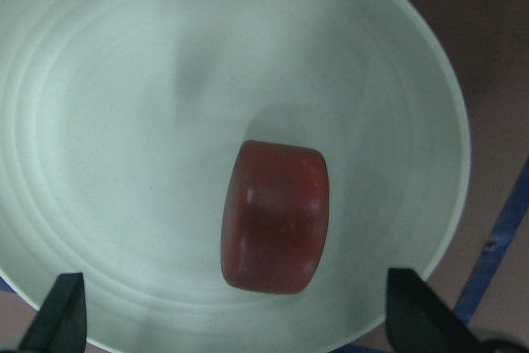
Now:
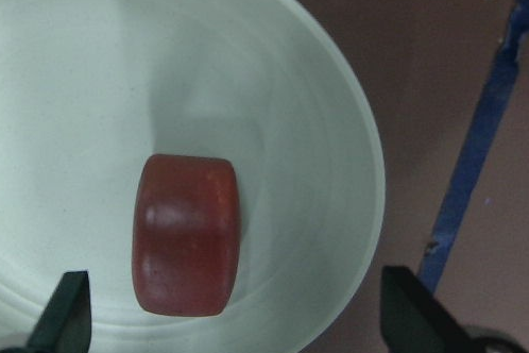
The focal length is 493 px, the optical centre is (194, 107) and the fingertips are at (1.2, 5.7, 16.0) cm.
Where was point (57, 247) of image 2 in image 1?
[138, 223]
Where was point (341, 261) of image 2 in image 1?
[412, 251]
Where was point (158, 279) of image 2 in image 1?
[252, 256]
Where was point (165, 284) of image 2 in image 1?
[258, 262]
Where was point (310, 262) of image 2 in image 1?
[379, 251]
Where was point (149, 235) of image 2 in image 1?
[248, 215]
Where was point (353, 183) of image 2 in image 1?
[433, 178]
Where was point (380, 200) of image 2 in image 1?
[461, 197]
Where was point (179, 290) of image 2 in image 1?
[270, 268]
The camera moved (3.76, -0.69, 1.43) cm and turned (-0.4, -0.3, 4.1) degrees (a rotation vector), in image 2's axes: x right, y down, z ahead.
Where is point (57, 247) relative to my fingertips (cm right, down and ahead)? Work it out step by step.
Match in image 1: (138, 223)
Lens distortion: small
With the camera's turn undone = (138, 223) rotated by (0.4, 0.3, -4.1) degrees = (149, 223)
Disparity in x = 149 − 57 = 92 px
Pixels from centre = 149 − 194 = -45 px
Depth = (focal length × move right − pixels from centre × move ahead) ÷ disparity = (493 × 3.76 − (-45) × 1.43) ÷ 92 = (1853.68 − (-64.35)) ÷ 92 = 1918.03 ÷ 92 = 20.8 cm
Right of the camera = (x − centre x) × depth ÷ focal length = (57 − 194) × 20.8 ÷ 493 = -5.8 cm
Down from the camera = (y − centre y) × depth ÷ focal length = (247 − 107) × 20.8 ÷ 493 = 5.9 cm
Offset = (right, down, depth) − fingertips = (-5.8, 5.9, 20.8) − (1.2, 5.7, 16.0) = (-7.0, 0.2, 4.8) cm
Between the fingers? no
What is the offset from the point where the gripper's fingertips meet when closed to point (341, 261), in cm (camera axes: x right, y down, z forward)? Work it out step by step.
Match in image 1: (412, 251)
Lens distortion: small
With the camera's turn undone = (412, 251) rotated by (0.4, 0.3, -4.1) degrees = (424, 232)
Disparity in x = 424 − 341 = 83 px
Pixels from centre = 424 − 194 = 230 px
Depth = (focal length × move right − pixels from centre × move ahead) ÷ disparity = (493 × 3.76 − 230 × 1.43) ÷ 83 = (1853.68 − 328.9) ÷ 83 = 1524.78 ÷ 83 = 18.4 cm
Right of the camera = (x − centre x) × depth ÷ focal length = (341 − 194) × 18.4 ÷ 493 = 5.5 cm
Down from the camera = (y − centre y) × depth ÷ focal length = (261 − 107) × 18.4 ÷ 493 = 5.7 cm
Offset = (right, down, depth) − fingertips = (5.5, 5.7, 18.4) − (1.2, 5.7, 16.0) = (4.3, 0.0, 2.4) cm
Between the fingers? no
